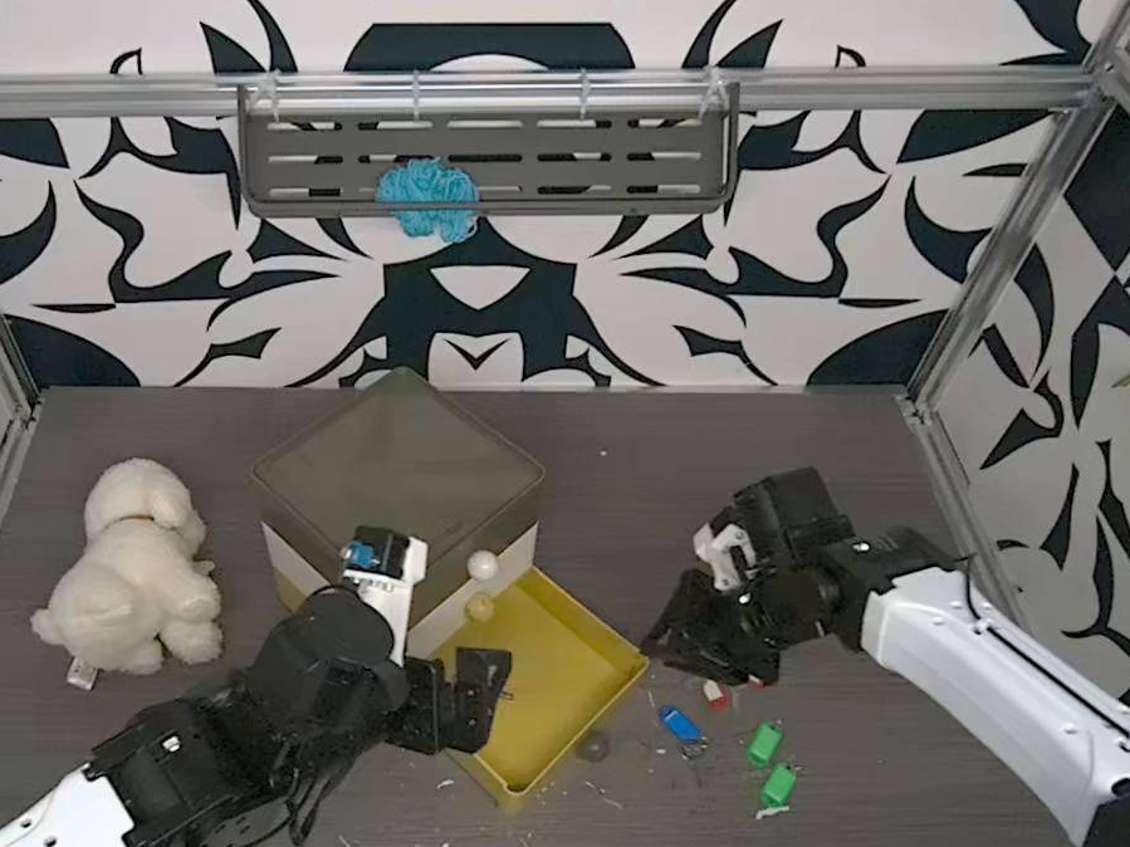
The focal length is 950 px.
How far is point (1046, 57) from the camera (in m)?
0.940
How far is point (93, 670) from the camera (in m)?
0.948
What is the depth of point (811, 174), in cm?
104.3
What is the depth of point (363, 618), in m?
0.549
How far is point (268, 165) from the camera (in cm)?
95.6
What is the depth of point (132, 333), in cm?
119.4
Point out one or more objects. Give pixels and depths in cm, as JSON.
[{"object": "white plush toy", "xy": [143, 578], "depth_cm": 92.4}, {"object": "teal yarn ball", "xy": [421, 179], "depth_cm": 92.7}]
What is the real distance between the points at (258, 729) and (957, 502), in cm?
99.8
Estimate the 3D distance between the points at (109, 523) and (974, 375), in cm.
104.5
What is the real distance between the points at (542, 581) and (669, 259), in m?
0.433
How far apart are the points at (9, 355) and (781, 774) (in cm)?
100.6
